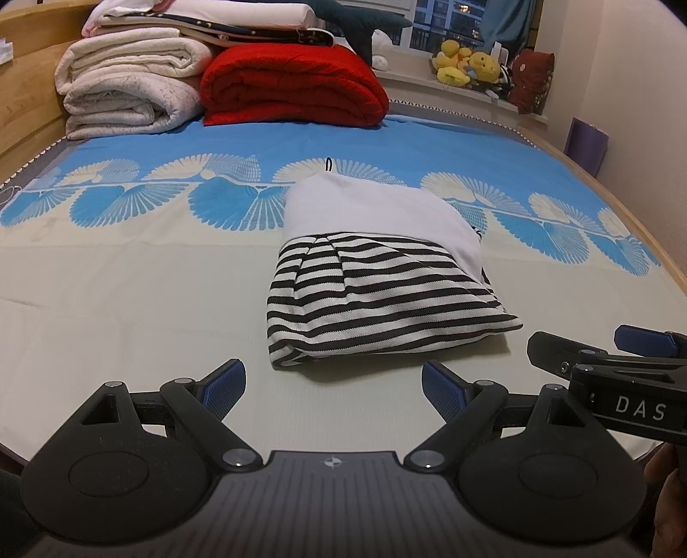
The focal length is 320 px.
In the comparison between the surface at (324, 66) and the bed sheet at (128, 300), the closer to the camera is the bed sheet at (128, 300).
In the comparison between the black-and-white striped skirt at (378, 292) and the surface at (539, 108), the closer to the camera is the black-and-white striped skirt at (378, 292).
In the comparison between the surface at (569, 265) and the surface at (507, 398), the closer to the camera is the surface at (507, 398).
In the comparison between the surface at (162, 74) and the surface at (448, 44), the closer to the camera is the surface at (162, 74).
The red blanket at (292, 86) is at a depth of 29.7 in.
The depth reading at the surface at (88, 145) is 27.4 in.
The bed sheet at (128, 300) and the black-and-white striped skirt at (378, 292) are 11.3 in apart.
